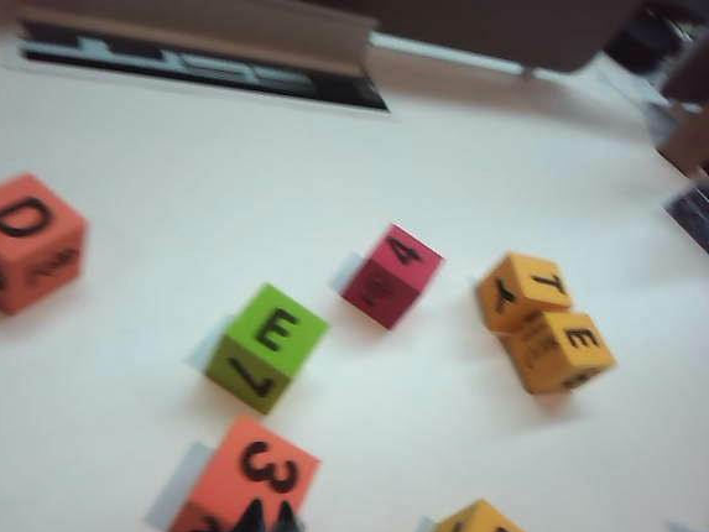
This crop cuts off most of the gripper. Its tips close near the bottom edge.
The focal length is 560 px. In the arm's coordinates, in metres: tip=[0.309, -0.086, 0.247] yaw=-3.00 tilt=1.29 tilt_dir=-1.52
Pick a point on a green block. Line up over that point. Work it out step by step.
Green block: pixel (267, 343)
Where the gripper would land: below the picture
Error right in the picture ≈ 0.026 m
Error up in the picture ≈ 0.170 m
Picture right, in the arm's axes = (cos(yaw), sin(yaw)) = (cos(-3.00), sin(-3.00)) = (-0.990, -0.141)
Picture up, in the arm's axes = (-sin(yaw), cos(yaw)) = (0.141, -0.990)
Move = error right · picture right + error up · picture up = 0.026 · (-0.990, -0.141) + 0.170 · (0.141, -0.990) = (-0.002, -0.172) m
Target = tip + move = (0.309, -0.086) + (-0.002, -0.172) = (0.307, -0.258) m
Length of the move = √((-0.002)² + (-0.172)²) = 0.172 m
Lined up before moving (within 0.02 m)? 0.172 ≥ 0.02, so no
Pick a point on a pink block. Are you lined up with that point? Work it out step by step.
Pink block: pixel (396, 272)
Where the gripper would land: below the picture
Error right in the picture ≈ 0.114 m
Error up in the picture ≈ 0.260 m
Picture right, in the arm's axes = (cos(yaw), sin(yaw)) = (cos(-3.00), sin(-3.00)) = (-0.990, -0.141)
Picture up, in the arm's axes = (-sin(yaw), cos(yaw)) = (0.141, -0.990)
Move = error right · picture right + error up · picture up = 0.114 · (-0.990, -0.141) + 0.260 · (0.141, -0.990) = (-0.076, -0.273) m
Target = tip + move = (0.309, -0.086) + (-0.076, -0.273) = (0.233, -0.359) m
Length of the move = √((-0.076)² + (-0.273)²) = 0.283 m
Lined up (within 0.02 m)? 0.283 ≥ 0.02, so no
